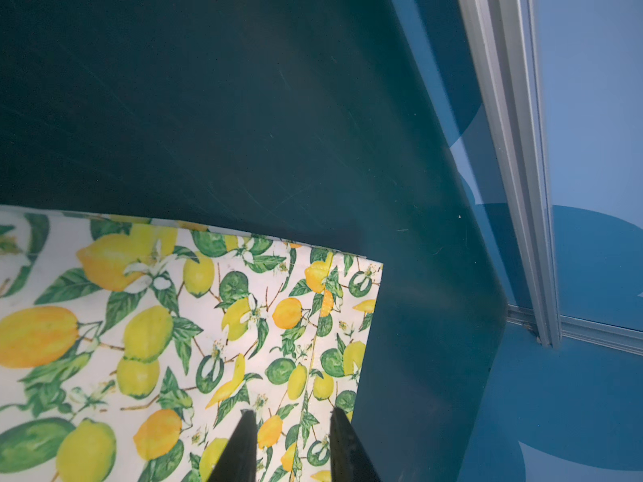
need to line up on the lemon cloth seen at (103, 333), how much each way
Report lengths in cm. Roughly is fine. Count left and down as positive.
8, -1
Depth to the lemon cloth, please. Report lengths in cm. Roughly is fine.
11
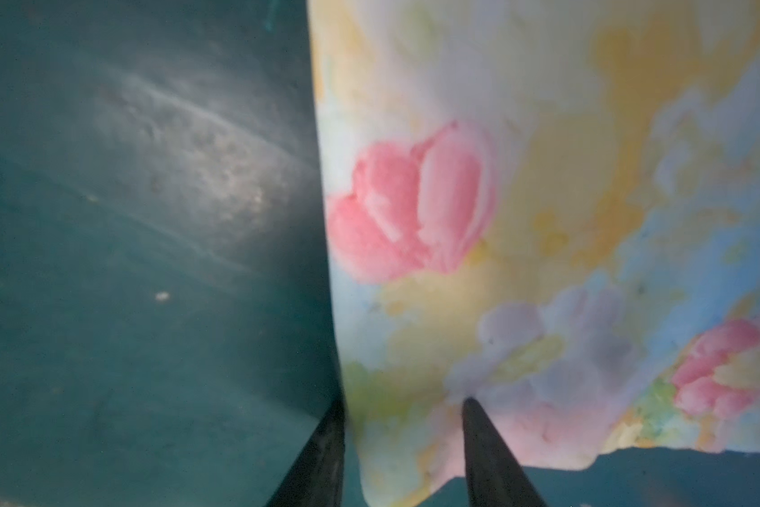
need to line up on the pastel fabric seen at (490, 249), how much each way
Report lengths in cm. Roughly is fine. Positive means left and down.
-2, -5
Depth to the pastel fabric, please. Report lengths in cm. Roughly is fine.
7
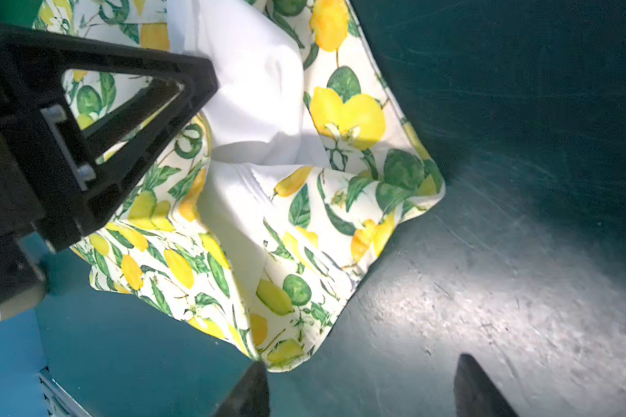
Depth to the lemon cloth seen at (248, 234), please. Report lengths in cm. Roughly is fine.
18
